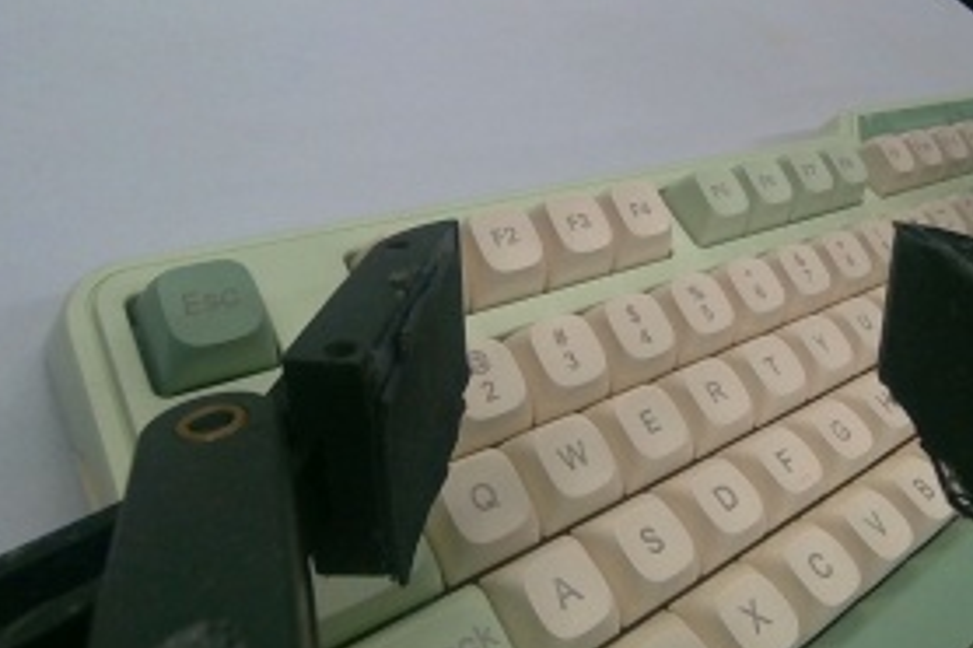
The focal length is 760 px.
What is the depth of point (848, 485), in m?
0.162
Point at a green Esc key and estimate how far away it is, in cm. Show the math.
Position in the image: (197, 313)
Endpoints: (137, 342), (264, 306)
Size in pixels = sqrt((264 - 137)^2 + (342 - 306)^2) = 132 px
Actual size: about 2.0 cm
Depth = focal length * actual size / size in pixels = 760 * 2.0 / 132 = 11.5 cm
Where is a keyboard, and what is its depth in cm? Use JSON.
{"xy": [694, 530], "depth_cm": 13.7}
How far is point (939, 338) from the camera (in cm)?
9.4
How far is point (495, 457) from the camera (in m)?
0.128
